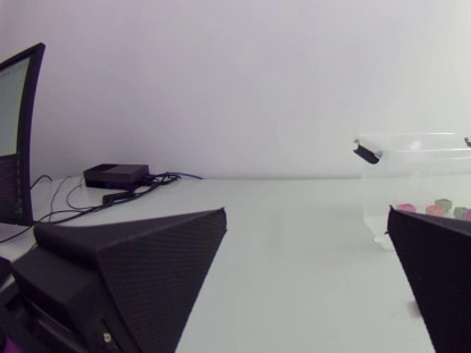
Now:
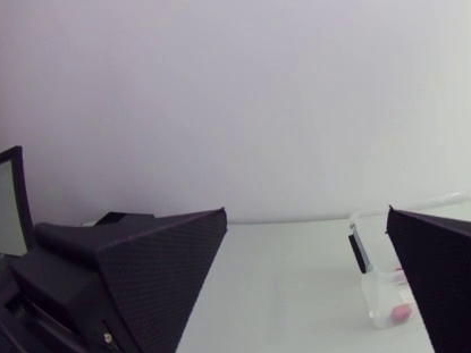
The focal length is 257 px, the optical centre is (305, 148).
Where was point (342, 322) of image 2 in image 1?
[347, 248]
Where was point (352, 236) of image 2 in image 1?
[359, 149]
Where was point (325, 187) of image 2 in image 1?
[325, 144]
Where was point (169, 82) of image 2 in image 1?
[191, 34]
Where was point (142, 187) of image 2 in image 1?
[142, 137]
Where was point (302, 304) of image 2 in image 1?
[303, 233]
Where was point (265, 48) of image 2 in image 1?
[282, 11]
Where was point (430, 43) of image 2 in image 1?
[425, 23]
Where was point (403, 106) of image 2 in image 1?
[400, 73]
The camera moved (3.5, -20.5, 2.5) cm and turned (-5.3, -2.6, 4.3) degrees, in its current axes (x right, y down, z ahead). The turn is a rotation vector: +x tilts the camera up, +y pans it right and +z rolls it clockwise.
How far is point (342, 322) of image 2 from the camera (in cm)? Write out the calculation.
In image 1: (347, 248)
Lens distortion: too large to triangulate
Estimated depth ~ 40.6 cm
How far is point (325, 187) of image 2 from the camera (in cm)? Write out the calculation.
In image 1: (325, 144)
Lens distortion: small
Without the rotation = (325, 144) rotated by (5.3, 2.6, -4.3) degrees = (336, 118)
Shift in y = 118 - 187 = -69 px
Pixels from centre = 118 - 148 = -30 px
Depth = (focal length * move down - pixels from centre * move ahead) / shift = (257 * (-20.5) - (-30) * 2.5) / (-69) = (-5268.5 - (-75)) / (-69) = -5193.5 / (-69) = 75.3 cm
